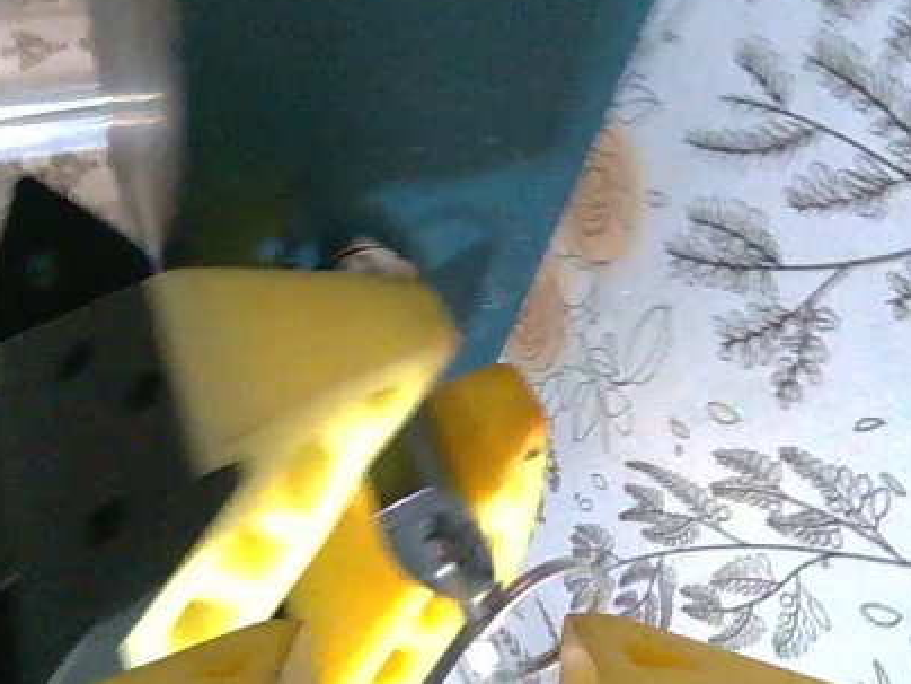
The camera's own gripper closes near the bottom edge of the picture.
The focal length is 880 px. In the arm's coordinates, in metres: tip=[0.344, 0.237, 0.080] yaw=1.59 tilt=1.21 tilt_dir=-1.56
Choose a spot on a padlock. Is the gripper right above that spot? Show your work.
Padlock: pixel (443, 549)
Where the gripper would land: (895, 517)
Offset right in the picture ≈ -0.028 m
Offset up in the picture ≈ -0.010 m
Picture right, in the arm's axes = (cos(yaw), sin(yaw)) = (cos(1.59), sin(1.59)) = (-0.019, 1.000)
Picture up, in the arm's axes = (-sin(yaw), cos(yaw)) = (-1.000, -0.019)
Move = offset right × picture right + offset up × picture up = -0.028 × (-0.019, 1.000) + (-0.010) × (-1.000, -0.019) = (0.011, -0.028) m
Target = tip + move = (0.344, 0.237) + (0.011, -0.028) = (0.355, 0.209) m
Length of the move = √(0.011² + (-0.028)²) = 0.030 m
Lined up (within 0.02 m)? 0.030 ≥ 0.02, so no
